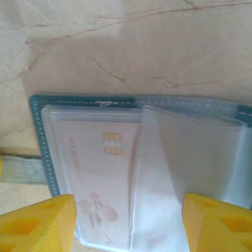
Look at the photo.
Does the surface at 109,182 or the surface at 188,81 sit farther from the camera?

the surface at 109,182

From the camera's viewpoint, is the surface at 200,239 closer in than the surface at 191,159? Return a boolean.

true

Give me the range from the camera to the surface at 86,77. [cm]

10 centimeters

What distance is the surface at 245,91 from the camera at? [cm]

8 centimeters

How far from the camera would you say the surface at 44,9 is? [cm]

9 centimeters

